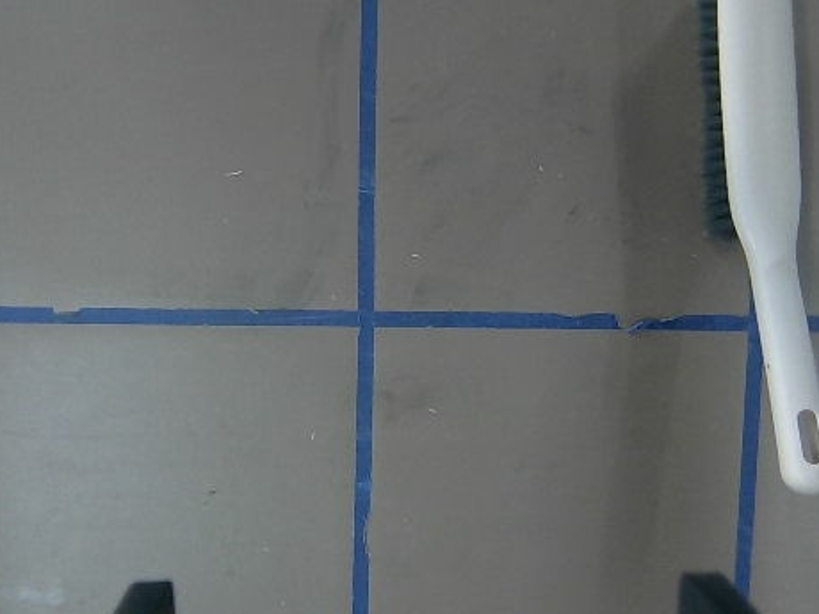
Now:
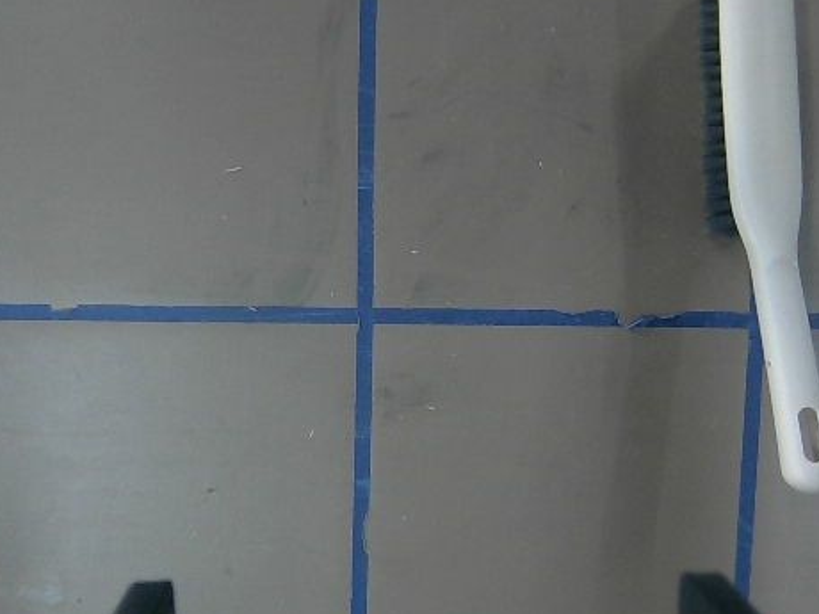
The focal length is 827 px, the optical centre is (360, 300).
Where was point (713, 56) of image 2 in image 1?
[712, 60]
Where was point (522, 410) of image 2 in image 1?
[523, 412]
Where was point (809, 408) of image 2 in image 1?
[808, 410]
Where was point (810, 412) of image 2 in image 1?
[810, 414]
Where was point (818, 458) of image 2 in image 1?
[817, 460]
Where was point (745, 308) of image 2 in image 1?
[744, 311]
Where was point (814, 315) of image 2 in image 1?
[813, 318]
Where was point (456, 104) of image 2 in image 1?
[457, 108]
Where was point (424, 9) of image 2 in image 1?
[425, 14]
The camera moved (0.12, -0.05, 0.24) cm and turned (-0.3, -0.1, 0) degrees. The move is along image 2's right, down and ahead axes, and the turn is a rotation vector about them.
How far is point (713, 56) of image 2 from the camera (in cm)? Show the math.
Same point in image 1: (712, 60)
Lens distortion: small
Without the rotation = (712, 60) rotated by (0.3, 0.1, 0) degrees = (714, 55)
Disparity in x = 714 - 713 = 1 px, too small to triangulate
Estimated depth: about 48.4 cm
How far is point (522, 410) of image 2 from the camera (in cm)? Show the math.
Same point in image 1: (523, 412)
Lens distortion: small
Without the rotation = (523, 412) rotated by (0.3, 0.1, 0) degrees = (524, 408)
Disparity in x = 524 - 522 = 2 px, too small to triangulate
Estimated depth: about 50.3 cm
